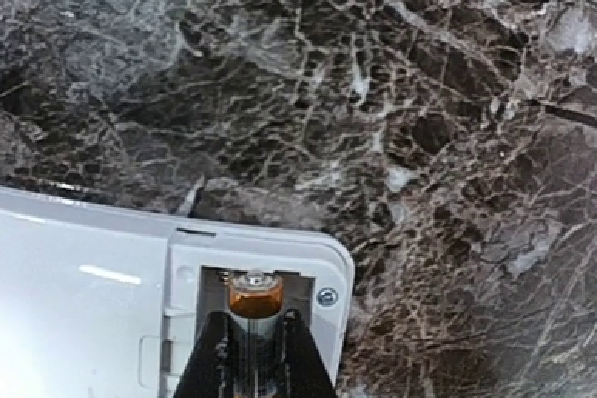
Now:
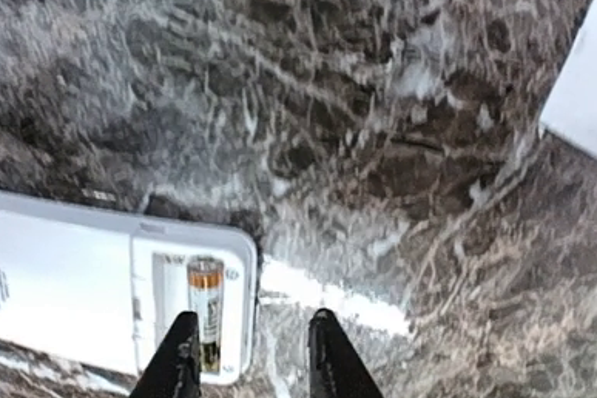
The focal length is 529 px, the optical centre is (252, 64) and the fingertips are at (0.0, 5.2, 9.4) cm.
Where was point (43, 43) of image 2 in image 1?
out of view
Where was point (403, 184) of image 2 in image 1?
[557, 172]
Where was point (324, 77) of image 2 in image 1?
[463, 22]
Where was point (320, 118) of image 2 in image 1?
[457, 78]
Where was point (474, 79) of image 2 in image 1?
out of view
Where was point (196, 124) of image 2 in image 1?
[278, 83]
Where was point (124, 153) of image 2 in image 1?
[160, 127]
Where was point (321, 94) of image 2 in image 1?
[460, 45]
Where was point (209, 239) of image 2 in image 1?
[291, 248]
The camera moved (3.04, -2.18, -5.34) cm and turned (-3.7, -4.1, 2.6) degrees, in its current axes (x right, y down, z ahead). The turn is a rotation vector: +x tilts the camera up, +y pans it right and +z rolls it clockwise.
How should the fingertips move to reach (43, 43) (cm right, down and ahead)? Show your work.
Match in image 1: out of view, so can't triangulate
Depth ≈ 16.9 cm
Right of the camera ≈ -7.0 cm
Down from the camera ≈ -0.7 cm
Offset = (right, down, depth) - fingertips = (-7.0, -0.7, 16.9) - (0.0, 5.2, 9.4) = (-7.0, -5.9, 7.5) cm
Between the fingers? no
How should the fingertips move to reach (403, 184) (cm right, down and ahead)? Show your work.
Match in image 1: (557, 172)
Lens distortion: too large to triangulate
Depth ≈ 15.2 cm
Right of the camera ≈ 4.5 cm
Down from the camera ≈ 3.6 cm
Offset = (right, down, depth) - fingertips = (4.5, 3.6, 15.2) - (0.0, 5.2, 9.4) = (4.5, -1.6, 5.8) cm
Between the fingers? no
